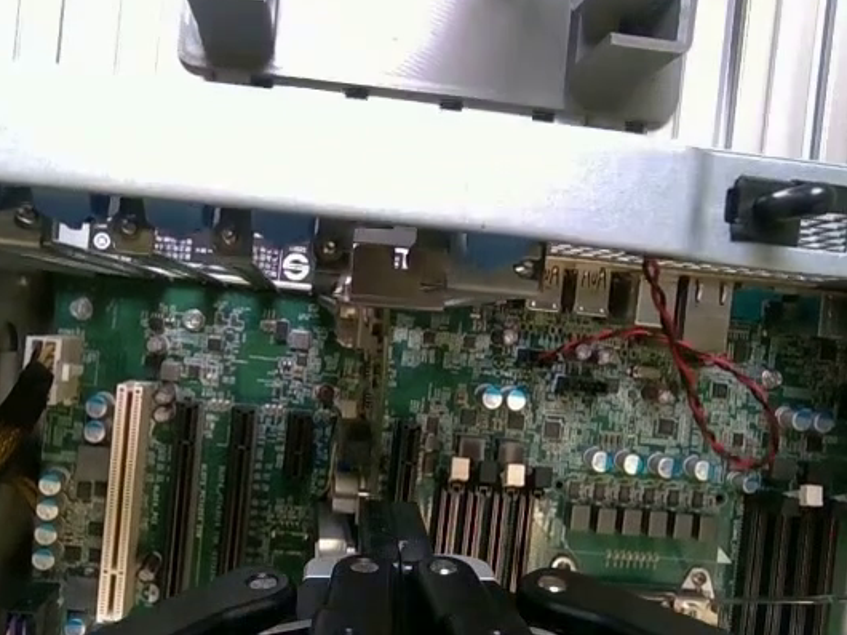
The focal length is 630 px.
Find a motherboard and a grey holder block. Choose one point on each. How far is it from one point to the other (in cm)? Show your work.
Motherboard: at (214, 423), depth ≈ 23.9 cm
Grey holder block: at (633, 23), depth ≈ 24.4 cm
Offset across the image ≈ 22.5 cm
Depth offset = 24.4 - 23.9 = 0.5 cm
Distance = √(offset across the image² + depth offset²) = √(22.5² + 0.5²) = 22.5 cm
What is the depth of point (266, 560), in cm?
24.0
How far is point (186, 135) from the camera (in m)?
0.09
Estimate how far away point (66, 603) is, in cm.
23.1
